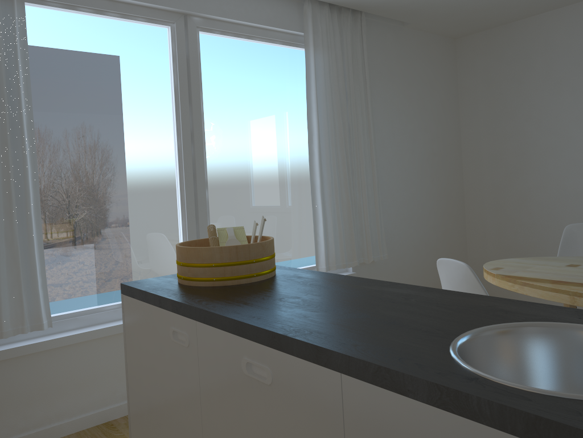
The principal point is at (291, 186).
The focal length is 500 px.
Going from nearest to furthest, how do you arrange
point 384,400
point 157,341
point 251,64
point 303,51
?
point 384,400 < point 157,341 < point 251,64 < point 303,51

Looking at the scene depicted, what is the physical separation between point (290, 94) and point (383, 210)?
1.33 m

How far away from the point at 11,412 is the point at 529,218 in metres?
4.33

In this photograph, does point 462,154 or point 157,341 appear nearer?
point 157,341

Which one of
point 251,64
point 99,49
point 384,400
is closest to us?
point 384,400

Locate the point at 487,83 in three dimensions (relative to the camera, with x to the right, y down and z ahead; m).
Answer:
(1.94, -1.02, 4.98)

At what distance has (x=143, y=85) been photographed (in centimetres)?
319

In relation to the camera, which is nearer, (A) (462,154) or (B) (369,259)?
(B) (369,259)

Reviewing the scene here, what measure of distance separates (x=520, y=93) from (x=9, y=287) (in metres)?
4.41

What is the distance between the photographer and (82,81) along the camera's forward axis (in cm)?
296

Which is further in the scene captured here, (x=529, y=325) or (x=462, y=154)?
(x=462, y=154)

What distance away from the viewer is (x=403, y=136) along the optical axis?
464 cm

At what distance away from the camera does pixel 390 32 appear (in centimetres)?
458

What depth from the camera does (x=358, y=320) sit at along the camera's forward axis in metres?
1.22

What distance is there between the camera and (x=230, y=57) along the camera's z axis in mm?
3601

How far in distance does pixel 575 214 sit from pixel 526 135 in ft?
2.73

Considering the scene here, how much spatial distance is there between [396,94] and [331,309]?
3563 mm

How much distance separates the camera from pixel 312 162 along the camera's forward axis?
389 centimetres

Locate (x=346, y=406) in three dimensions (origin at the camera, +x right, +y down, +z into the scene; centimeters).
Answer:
(11, 43, 99)

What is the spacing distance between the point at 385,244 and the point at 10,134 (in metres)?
2.93

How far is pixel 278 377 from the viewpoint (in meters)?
1.16

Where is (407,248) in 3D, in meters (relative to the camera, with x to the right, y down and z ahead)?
(1.07, 0.57, 4.63)

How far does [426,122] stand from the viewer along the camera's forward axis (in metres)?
4.87
